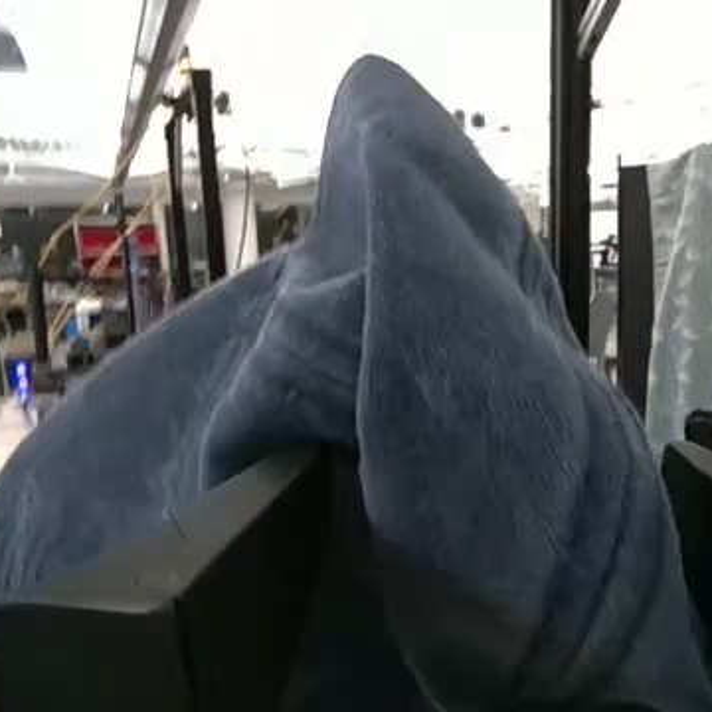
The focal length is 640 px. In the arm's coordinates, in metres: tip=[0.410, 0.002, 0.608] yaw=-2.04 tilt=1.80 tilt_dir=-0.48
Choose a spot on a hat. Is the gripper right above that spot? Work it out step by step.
Hat: at (447, 398)
Going straight down, the gripper lands at: (510, 473)
Error right in the picture: about -0.009 m
Error up in the picture: about -0.019 m (as if seen from straight overhead; perspective puts the point's pixel above the landing spot)
Picture right, in the arm's axes = (cos(yaw), sin(yaw)) = (cos(-2.04), sin(-2.04)) = (-0.452, -0.892)
Picture up, in the arm's axes = (-sin(yaw), cos(yaw)) = (0.892, -0.452)
Move = error right * picture right + error up * picture up = -0.009 * (-0.452, -0.892) + (-0.019) * (0.892, -0.452) = (-0.013, 0.017) m
New position = tip + move = (0.410, 0.002) + (-0.013, 0.017) = (0.397, 0.019) m
Length of the move = sqrt((-0.013)^2 + 0.017^2) = 0.021 m
Lined up (within 0.02 m)? 0.021 >= 0.02, so no
